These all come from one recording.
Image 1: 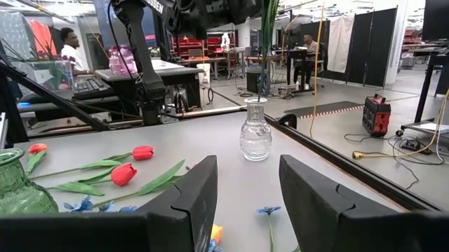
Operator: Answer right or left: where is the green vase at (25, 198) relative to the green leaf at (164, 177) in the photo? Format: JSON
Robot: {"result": "left"}
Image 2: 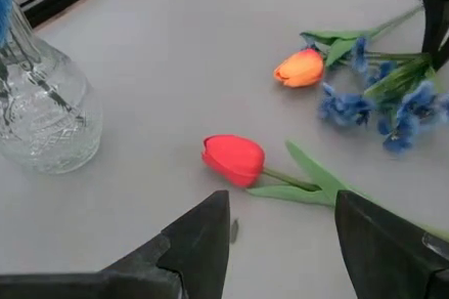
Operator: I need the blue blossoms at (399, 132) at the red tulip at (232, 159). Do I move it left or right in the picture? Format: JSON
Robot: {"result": "left"}
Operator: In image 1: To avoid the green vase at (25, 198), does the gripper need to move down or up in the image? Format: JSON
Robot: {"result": "up"}
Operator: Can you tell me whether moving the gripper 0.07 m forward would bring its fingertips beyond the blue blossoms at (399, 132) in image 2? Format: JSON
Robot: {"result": false}
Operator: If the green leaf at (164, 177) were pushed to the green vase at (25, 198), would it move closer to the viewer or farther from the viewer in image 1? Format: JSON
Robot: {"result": "closer"}
